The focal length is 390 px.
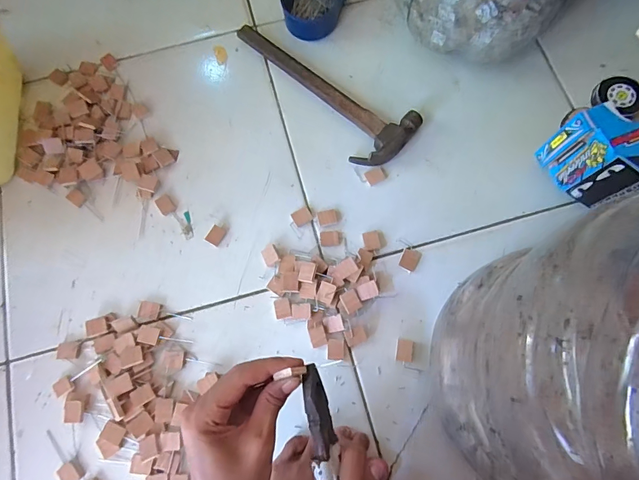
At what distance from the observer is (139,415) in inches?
17.38

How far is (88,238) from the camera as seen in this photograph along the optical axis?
512 mm

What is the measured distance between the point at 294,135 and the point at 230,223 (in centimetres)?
15.1

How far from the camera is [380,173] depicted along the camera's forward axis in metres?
0.524

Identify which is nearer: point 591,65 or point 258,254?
point 258,254

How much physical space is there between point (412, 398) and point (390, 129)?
1.100 ft

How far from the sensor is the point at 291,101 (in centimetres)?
55.5

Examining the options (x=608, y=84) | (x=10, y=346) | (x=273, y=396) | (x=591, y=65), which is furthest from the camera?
(x=591, y=65)

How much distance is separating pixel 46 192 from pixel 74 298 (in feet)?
0.503

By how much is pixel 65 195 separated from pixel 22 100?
0.573ft

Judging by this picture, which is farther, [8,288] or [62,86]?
[62,86]

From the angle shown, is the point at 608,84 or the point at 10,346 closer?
the point at 608,84

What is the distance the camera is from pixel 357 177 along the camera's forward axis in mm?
522

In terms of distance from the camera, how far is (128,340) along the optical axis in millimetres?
465

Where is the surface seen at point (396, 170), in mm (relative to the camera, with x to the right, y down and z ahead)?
(104, -93, 525)

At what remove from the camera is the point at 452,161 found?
1.727ft

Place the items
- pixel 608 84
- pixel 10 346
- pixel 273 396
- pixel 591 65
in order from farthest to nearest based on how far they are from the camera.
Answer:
pixel 591 65 > pixel 10 346 > pixel 608 84 > pixel 273 396

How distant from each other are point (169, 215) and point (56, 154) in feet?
0.578

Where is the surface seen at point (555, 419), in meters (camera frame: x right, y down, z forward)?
(0.113, 0.086, 0.185)

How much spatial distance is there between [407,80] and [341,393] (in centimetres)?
43.7

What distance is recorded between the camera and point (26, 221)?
518 millimetres

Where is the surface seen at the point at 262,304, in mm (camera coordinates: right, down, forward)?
(-70, 79, 479)

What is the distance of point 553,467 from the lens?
19.0 centimetres
